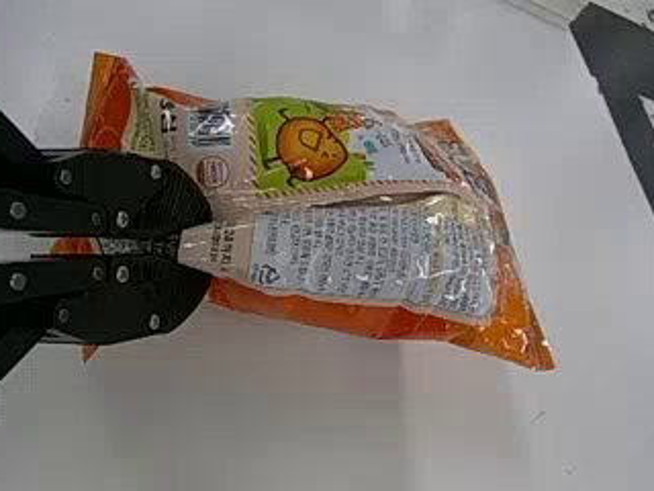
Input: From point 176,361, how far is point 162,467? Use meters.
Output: Somewhere around 0.047 meters.
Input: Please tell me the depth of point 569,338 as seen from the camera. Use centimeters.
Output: 31.4 centimeters from the camera.
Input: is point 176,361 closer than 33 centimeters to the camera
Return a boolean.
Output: True
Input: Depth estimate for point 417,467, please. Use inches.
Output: 9.3 inches or so.
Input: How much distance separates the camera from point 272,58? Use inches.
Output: I'd say 13.6 inches.
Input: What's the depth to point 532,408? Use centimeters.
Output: Its depth is about 27.6 centimeters.
